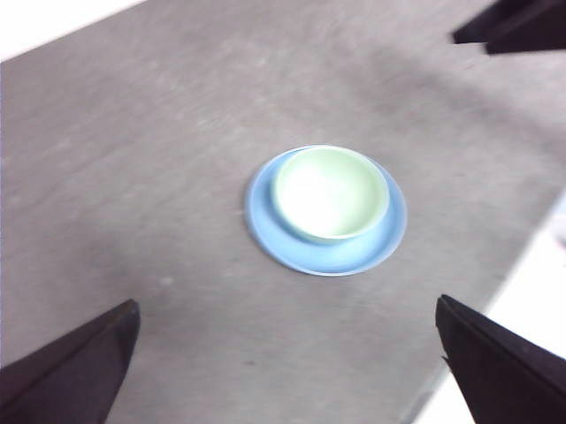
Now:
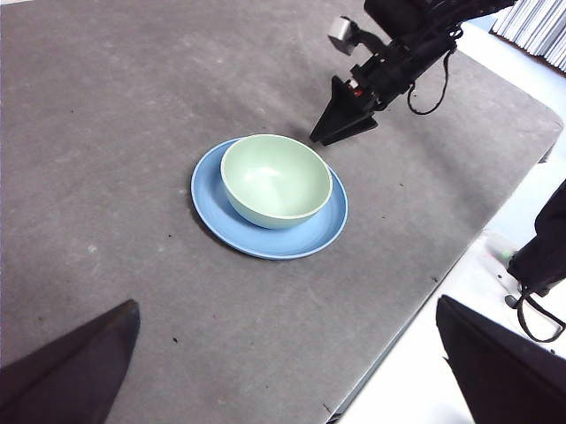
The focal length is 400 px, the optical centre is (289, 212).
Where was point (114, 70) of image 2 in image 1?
[163, 92]
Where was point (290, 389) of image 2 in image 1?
[361, 405]
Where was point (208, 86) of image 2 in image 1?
[252, 93]
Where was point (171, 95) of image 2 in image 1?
[218, 111]
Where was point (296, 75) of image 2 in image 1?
[340, 64]
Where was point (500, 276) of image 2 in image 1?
out of view
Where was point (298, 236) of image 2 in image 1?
[356, 248]
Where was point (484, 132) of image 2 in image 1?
[552, 99]
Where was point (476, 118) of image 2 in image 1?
[543, 83]
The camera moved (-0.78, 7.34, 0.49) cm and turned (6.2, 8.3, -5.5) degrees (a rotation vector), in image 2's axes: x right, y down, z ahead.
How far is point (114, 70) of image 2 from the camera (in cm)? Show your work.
Match in image 1: (163, 92)
Lens distortion: small
Corrected for the turn = (163, 92) rotated by (-6.2, -8.3, 5.5) degrees = (111, 118)
Disparity in y = 118 - 70 = 48 px
Pixels from centre = 118 - 212 = -94 px
Depth = (focal length × move down - pixels from centre × move ahead) / disparity = (400 × 7.34 - (-94) × 0.49) / 48 = (2936 - (-46.06)) / 48 = 2982.06 / 48 = 62.1 cm
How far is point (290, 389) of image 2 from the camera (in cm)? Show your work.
Match in image 1: (361, 405)
Lens distortion: small
Corrected for the turn = (361, 405) rotated by (-6.2, -8.3, 5.5) degrees = (283, 462)
Disparity in y = 462 - 389 = 73 px
Pixels from centre = 462 - 212 = 250 px
Depth = (focal length × move down - pixels from centre × move ahead) / disparity = (400 × 7.34 - 250 × 0.49) / 73 = (2936 - 122.5) / 73 = 2813.5 / 73 = 38.5 cm
